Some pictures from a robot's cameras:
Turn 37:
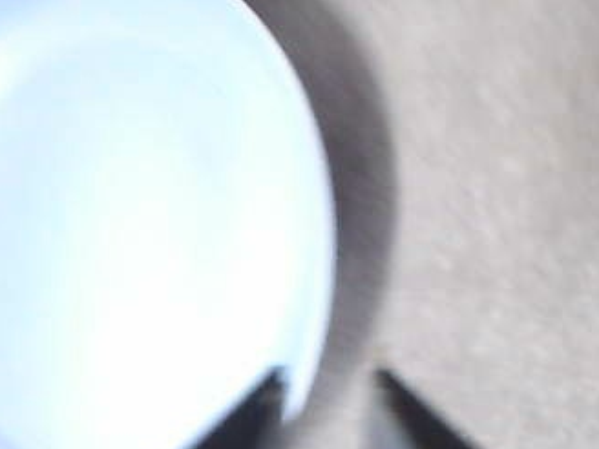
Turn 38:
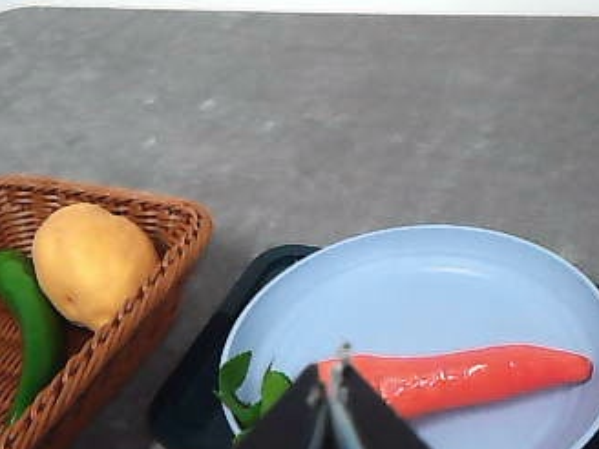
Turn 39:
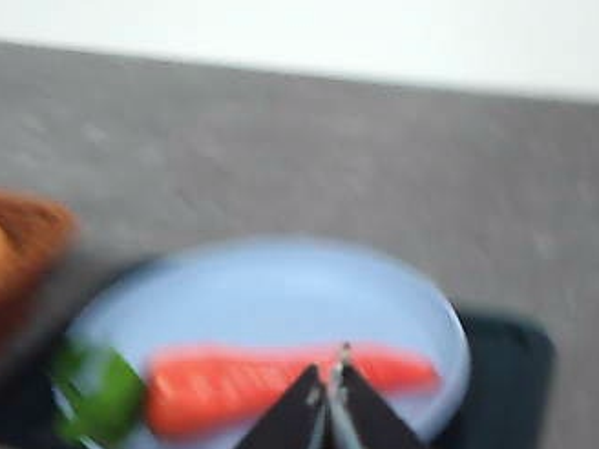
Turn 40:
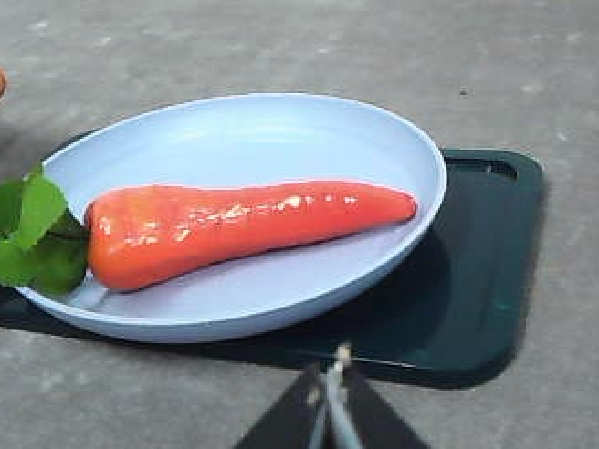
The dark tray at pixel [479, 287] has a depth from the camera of 13.0 in.
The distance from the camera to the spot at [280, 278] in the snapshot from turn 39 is 19.1 in.
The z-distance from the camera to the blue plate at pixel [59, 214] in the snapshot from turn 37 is 11.3 in.
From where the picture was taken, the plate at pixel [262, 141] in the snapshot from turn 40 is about 17.1 in away.
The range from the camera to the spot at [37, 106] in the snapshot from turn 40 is 21.4 in.
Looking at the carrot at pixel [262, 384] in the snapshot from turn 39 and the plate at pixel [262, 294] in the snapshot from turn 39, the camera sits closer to the carrot.
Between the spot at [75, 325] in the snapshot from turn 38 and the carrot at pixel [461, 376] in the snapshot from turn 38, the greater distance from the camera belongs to the spot at [75, 325] in the snapshot from turn 38.
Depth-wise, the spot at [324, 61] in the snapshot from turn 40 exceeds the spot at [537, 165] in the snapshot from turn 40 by 5.7 in.
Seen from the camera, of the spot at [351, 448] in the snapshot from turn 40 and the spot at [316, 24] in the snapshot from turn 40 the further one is the spot at [316, 24] in the snapshot from turn 40.
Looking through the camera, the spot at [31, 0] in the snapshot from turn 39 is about 36.6 in away.
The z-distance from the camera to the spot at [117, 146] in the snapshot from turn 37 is 10.9 in.
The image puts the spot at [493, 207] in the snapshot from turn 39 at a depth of 22.8 in.
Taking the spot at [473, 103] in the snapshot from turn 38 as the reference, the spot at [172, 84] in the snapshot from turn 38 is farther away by 4.8 in.
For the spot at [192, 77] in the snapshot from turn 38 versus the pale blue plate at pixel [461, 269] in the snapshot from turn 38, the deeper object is the spot at [192, 77] in the snapshot from turn 38.
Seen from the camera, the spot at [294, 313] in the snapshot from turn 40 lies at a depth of 12.0 in.
